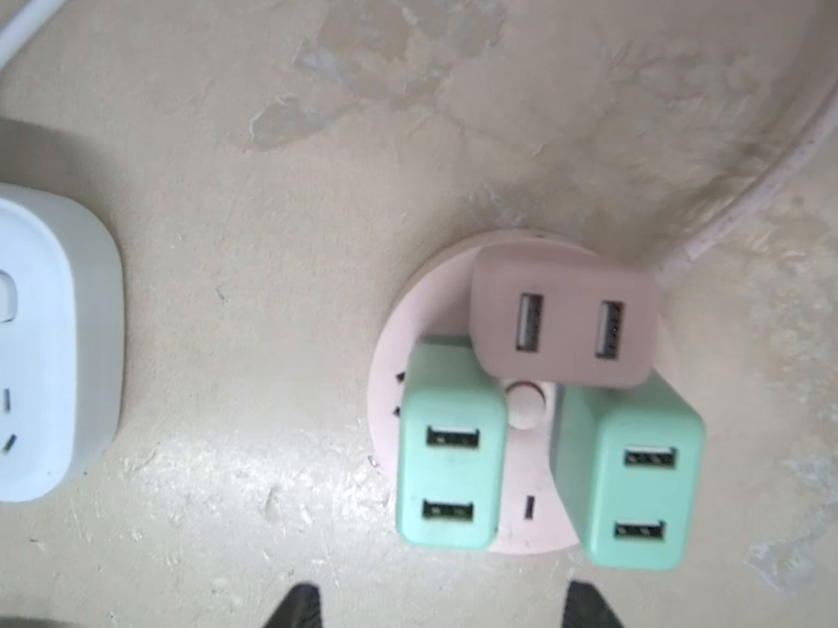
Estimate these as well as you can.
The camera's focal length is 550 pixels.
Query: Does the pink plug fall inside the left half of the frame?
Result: no
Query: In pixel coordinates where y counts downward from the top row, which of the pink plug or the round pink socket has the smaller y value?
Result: the pink plug
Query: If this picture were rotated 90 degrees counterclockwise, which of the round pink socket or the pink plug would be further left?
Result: the pink plug
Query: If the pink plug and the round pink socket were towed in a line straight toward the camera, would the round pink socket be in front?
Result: no
